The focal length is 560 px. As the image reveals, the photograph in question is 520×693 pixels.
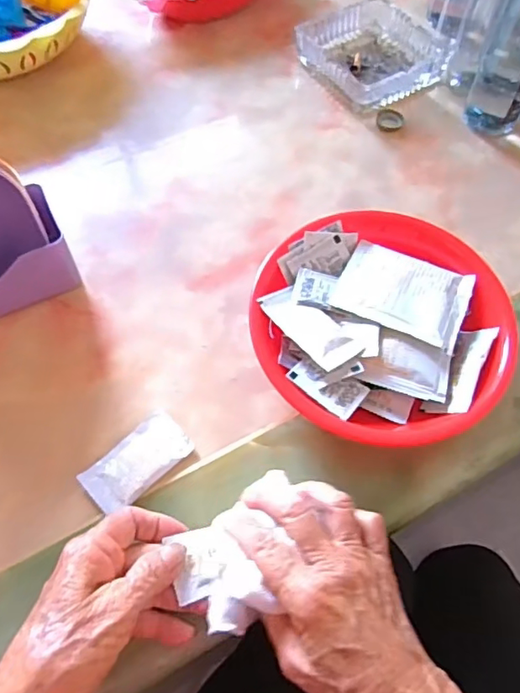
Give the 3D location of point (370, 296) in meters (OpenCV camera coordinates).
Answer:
(0.084, -0.038, 0.418)

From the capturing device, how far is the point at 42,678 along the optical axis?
0.275 meters

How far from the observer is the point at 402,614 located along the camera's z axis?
0.322m

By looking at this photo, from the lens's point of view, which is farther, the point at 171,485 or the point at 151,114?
the point at 151,114

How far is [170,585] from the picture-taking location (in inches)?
13.59

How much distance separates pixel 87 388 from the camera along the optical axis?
1.373 ft

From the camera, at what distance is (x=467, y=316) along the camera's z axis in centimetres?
42.0

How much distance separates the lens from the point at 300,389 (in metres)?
0.386

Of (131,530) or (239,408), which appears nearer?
(131,530)

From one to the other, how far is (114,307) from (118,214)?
9.0 cm

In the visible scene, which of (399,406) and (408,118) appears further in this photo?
(408,118)

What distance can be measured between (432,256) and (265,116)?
23.7 centimetres

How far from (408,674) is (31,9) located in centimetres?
61.5

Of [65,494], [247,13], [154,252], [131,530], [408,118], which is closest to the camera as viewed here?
[131,530]

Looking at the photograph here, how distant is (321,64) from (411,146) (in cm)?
12.7

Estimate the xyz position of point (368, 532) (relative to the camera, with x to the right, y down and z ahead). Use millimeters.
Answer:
(66, 113, 346)

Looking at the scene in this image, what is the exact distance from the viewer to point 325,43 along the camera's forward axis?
59.5cm

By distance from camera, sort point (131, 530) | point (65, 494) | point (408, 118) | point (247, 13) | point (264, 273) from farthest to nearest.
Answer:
point (247, 13) → point (408, 118) → point (264, 273) → point (65, 494) → point (131, 530)

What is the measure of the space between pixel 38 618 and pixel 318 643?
0.467 ft

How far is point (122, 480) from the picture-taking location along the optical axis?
15.11 inches

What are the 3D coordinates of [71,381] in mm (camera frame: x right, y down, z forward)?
(-138, 25, 421)

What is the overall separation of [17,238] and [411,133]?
0.378 m

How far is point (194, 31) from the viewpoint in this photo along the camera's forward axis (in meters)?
0.618
